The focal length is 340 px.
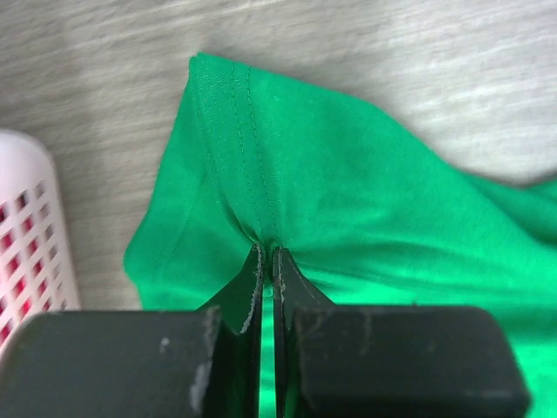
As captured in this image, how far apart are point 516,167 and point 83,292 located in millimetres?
228

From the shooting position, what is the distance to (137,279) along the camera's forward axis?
0.179 meters

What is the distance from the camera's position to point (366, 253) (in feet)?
0.510

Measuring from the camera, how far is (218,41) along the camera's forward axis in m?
0.135

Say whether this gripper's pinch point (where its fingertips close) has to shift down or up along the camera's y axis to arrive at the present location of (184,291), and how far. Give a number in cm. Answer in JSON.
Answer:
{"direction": "down", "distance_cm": 2.3}

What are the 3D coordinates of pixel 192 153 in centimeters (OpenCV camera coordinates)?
(-3.8, -2.5, 15.2)

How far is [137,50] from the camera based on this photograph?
0.141 meters

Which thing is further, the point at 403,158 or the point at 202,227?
the point at 202,227

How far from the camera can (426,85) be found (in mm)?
131

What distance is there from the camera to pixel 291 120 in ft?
0.459

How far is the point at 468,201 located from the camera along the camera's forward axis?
5.55 inches

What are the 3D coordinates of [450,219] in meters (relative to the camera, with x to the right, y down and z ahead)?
(0.072, 0.003, 0.144)

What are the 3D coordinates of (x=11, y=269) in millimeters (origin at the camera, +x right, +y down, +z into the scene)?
(-101, 22, 128)

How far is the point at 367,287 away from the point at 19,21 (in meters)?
0.191

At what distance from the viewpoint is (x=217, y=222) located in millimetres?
162

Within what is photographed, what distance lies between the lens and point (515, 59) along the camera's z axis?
12.4cm

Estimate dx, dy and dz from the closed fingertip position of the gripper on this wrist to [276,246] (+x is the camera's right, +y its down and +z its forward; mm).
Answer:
(2, -2, 6)

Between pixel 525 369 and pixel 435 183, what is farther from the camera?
pixel 525 369

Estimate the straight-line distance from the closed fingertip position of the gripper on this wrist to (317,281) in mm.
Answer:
30

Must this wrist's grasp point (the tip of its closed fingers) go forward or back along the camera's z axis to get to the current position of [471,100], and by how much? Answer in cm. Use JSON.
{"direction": "back", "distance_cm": 1.9}

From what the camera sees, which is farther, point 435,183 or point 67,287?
point 67,287

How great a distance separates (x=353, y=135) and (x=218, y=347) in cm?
11.9

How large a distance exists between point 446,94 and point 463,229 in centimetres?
5.6

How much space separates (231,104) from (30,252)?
4.07 inches
